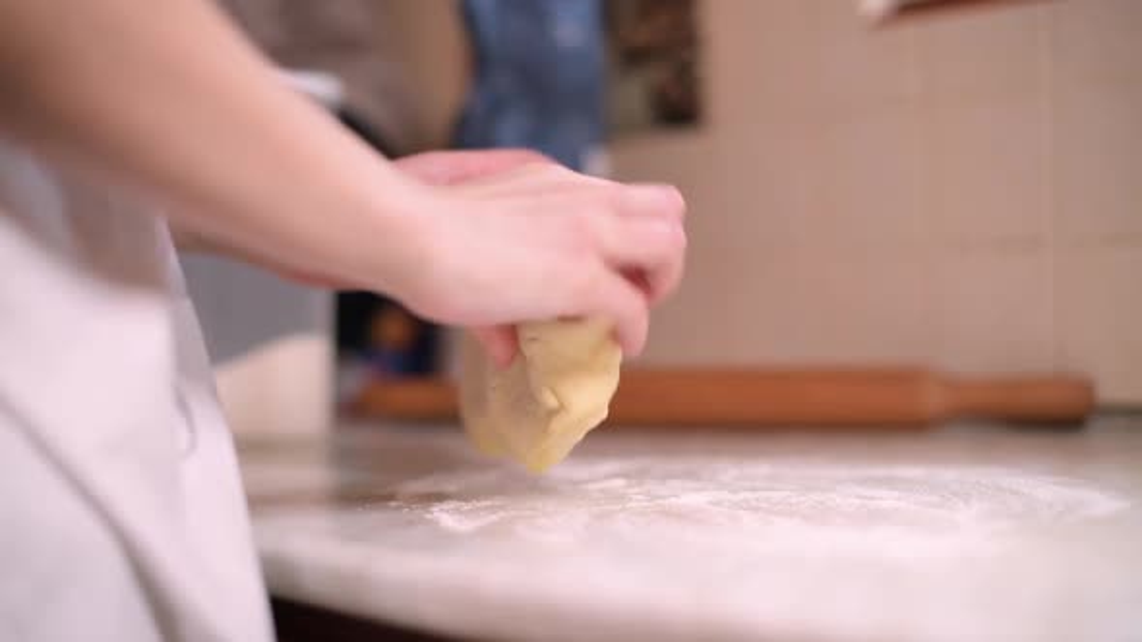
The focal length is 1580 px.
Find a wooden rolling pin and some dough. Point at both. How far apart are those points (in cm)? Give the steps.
Wooden rolling pin: pixel (790, 397), depth ~ 95.3 cm
Dough: pixel (540, 391), depth ~ 65.0 cm
Offset across the image ~ 14.6 cm
Depth offset = 95.3 - 65.0 = 30.3 cm
Distance = sqrt(offset across the image**2 + depth offset**2) = sqrt(14.6**2 + 30.3**2) = 33.6 cm
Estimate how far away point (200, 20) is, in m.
0.519
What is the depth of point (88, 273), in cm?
55.3
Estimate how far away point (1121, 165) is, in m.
0.943
